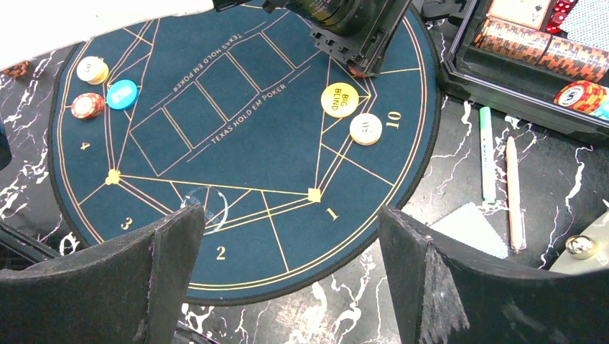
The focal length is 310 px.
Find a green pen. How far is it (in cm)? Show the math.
Location: (489, 193)
Opposite edges: (485, 107), (489, 203)
Apparent size = sqrt((489 - 485)^2 + (203 - 107)^2) = 96 px
Actual size: about 12.4 cm
Distance = focal length * actual size / apparent size = 310 * 12.4 / 96 = 40.0 cm
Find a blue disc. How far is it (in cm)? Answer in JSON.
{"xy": [121, 96], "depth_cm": 46.8}
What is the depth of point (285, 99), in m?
0.435
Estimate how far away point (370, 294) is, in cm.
36.5
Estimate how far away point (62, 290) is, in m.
0.062
